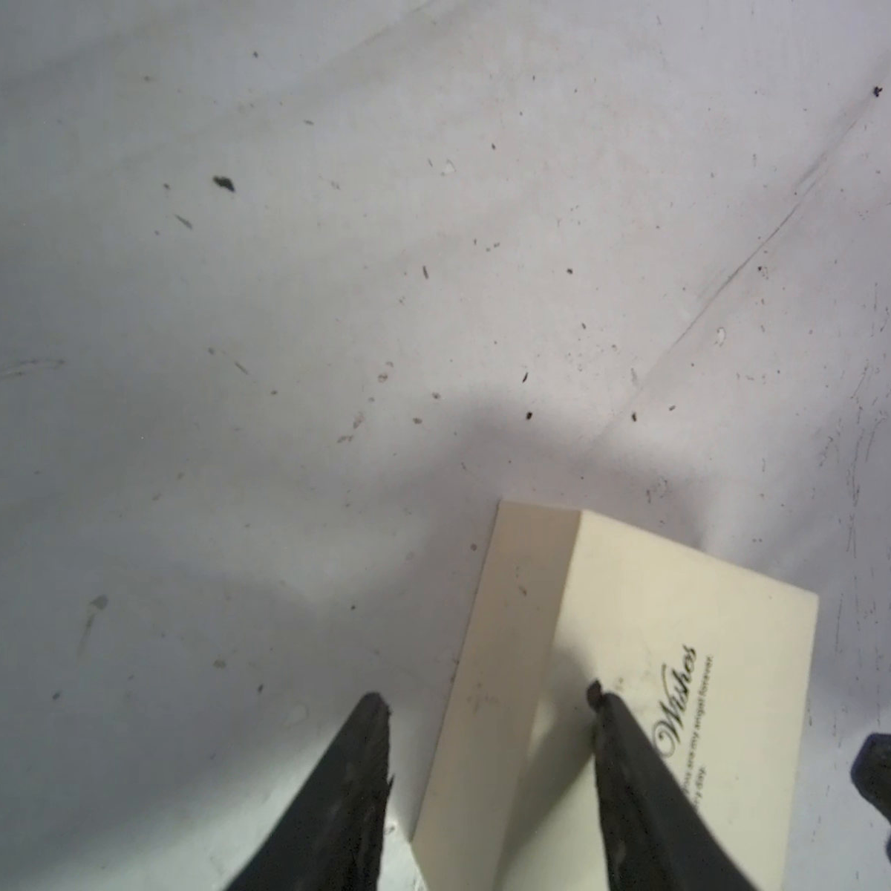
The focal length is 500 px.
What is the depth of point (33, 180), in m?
0.089
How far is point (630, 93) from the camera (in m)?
0.153
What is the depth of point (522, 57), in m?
0.136
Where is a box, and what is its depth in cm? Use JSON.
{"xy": [604, 601], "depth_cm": 10.0}
